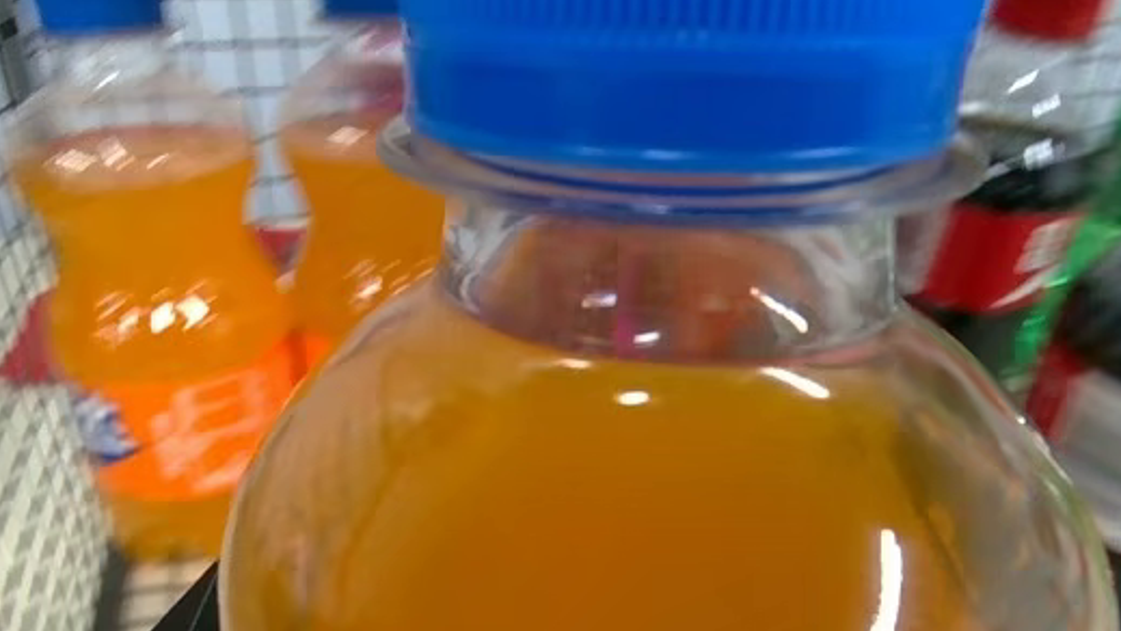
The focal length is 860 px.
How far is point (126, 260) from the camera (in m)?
0.207
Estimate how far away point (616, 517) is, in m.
0.062
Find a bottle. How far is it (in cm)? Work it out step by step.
Pixel: (132, 160)
Endpoints: (60, 269), (245, 227)
Size in the image = sqrt((245 - 60)**2 + (269 - 227)**2) = 190 px
Physical size ~ 4.6 cm
Distance = focal length * physical size / size in the image = 860 * 4.6 / 190 = 20.8 cm
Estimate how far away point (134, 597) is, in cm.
24.4
